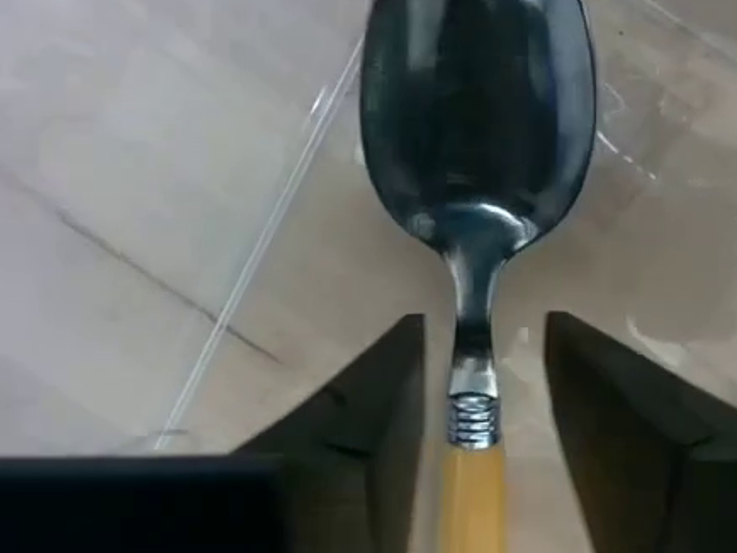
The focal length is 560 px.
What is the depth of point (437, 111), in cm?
9.4
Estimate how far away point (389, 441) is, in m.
0.066
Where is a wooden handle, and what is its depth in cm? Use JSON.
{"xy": [474, 489], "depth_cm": 11.1}
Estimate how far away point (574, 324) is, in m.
0.103
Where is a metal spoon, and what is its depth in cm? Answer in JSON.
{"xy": [478, 89], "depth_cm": 9.2}
